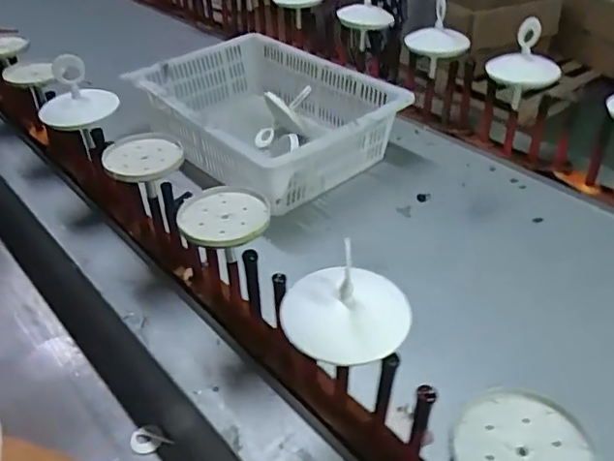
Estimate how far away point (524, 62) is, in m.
0.974
